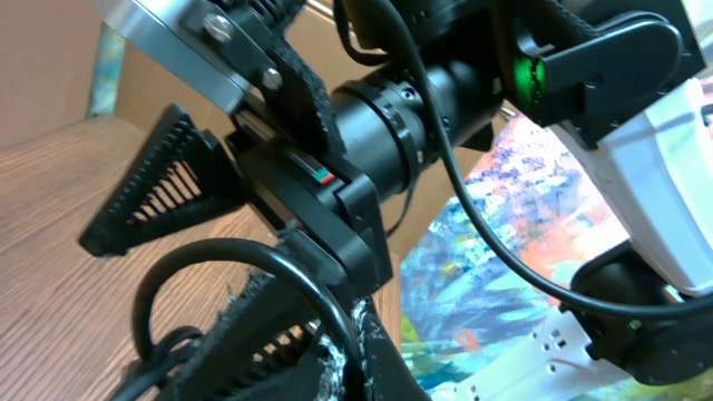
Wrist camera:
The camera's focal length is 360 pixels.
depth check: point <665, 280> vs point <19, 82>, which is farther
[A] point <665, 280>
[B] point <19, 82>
B
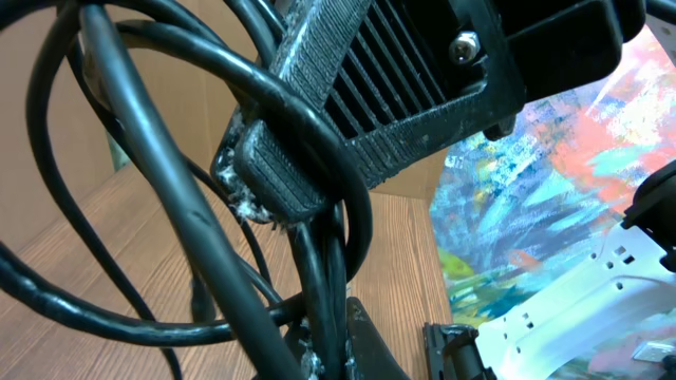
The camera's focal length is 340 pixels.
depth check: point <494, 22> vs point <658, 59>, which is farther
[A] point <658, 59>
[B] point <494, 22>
A
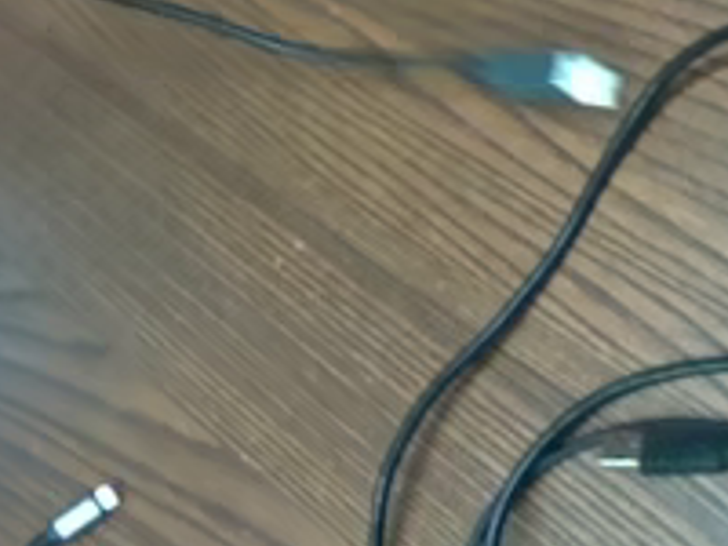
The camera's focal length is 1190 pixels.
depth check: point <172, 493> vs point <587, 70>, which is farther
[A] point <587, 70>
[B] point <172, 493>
B
